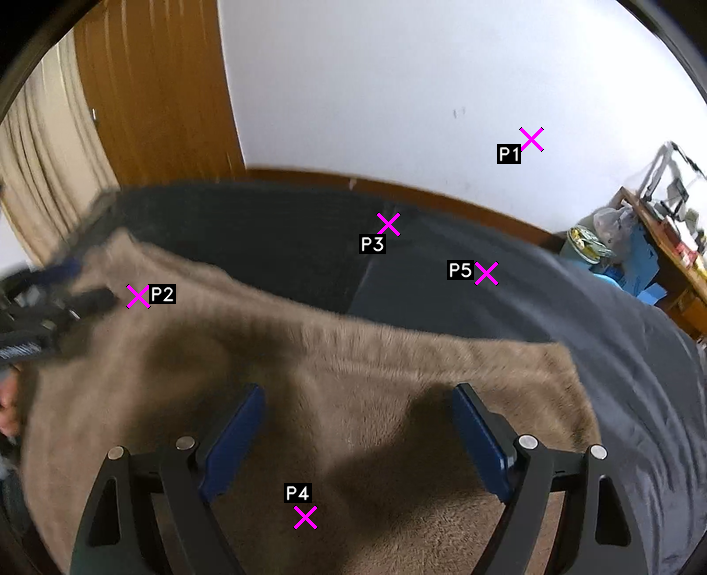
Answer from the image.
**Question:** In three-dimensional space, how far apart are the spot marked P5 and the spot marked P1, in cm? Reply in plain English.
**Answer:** Looks like 118.3 centimetres.

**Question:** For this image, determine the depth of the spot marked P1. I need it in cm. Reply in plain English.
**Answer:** I'd estimate 85.3 centimetres.

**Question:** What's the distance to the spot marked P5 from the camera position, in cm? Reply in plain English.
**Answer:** It's 20.0 centimetres away.

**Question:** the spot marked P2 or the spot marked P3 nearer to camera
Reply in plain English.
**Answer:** I'd say the spot marked P2.

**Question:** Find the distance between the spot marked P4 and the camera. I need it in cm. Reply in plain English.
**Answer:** It's about 8.5 centimetres away.

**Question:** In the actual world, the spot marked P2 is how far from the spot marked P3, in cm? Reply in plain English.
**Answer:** It comes to 20.8 centimetres.

